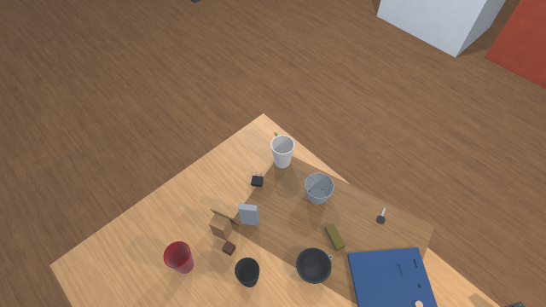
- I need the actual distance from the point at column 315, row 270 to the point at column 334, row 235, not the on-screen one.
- approximately 0.120 metres
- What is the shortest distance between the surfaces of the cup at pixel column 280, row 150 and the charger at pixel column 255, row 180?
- approximately 0.059 metres
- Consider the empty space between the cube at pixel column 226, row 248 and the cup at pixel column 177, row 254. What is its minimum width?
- approximately 0.086 metres
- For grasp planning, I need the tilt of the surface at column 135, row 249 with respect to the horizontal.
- approximately 0°
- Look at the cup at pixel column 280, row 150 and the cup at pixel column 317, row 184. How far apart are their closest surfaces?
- approximately 0.096 metres
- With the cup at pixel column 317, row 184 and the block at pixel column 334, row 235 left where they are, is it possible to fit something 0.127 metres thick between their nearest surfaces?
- no
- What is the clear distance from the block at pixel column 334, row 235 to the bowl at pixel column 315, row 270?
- approximately 0.043 metres
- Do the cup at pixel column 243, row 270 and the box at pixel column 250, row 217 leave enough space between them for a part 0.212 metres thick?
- no
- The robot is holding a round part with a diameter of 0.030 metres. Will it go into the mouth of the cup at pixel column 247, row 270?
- yes
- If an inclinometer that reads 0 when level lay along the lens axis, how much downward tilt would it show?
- approximately 56°
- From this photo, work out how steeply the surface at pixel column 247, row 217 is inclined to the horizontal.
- approximately 90°
